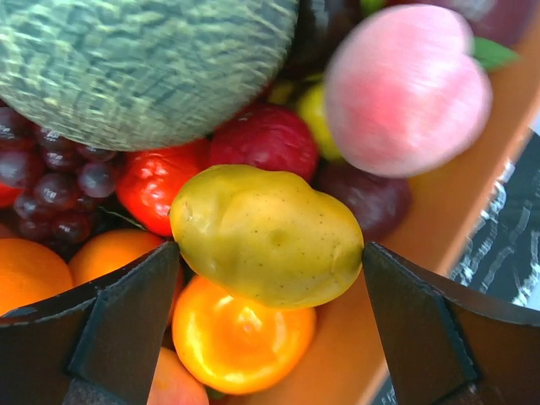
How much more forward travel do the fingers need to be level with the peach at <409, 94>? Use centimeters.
The peach at <409, 94> is 2.9 centimeters ahead.
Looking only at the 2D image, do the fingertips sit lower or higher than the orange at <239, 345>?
The fingertips are higher in the 2D image.
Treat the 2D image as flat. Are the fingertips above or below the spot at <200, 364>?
In the 2D image, the fingertips are above the spot at <200, 364>.
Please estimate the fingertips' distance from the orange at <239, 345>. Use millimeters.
69 millimeters away.
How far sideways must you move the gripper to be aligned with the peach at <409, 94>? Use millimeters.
Estimate: 53 millimeters right.
